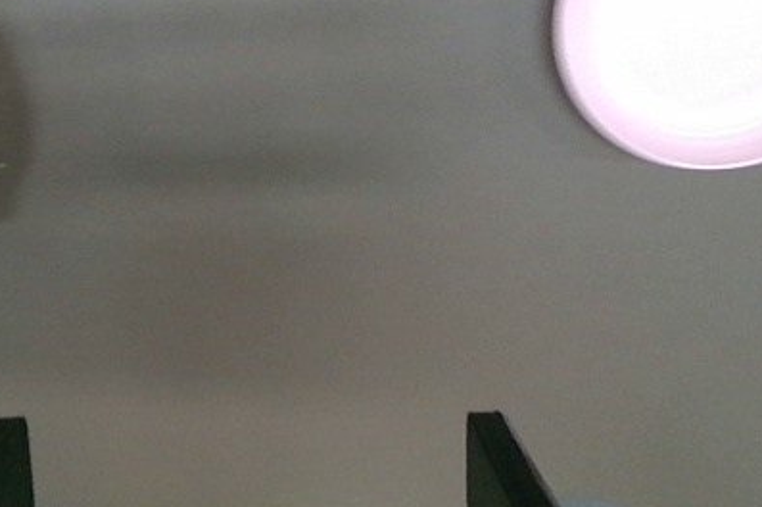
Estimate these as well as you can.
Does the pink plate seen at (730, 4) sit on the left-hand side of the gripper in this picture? no
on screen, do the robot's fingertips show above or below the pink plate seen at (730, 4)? In the frame, the robot's fingertips are below the pink plate seen at (730, 4).
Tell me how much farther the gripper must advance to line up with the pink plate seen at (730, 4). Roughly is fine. Looks like 31 centimetres.
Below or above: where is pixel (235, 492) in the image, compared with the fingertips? Pixel (235, 492) appears below the fingertips in the image.
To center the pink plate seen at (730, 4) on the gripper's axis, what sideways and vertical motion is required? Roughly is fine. It's 29 centimetres right and 12 centimetres up in the gripper's frame.
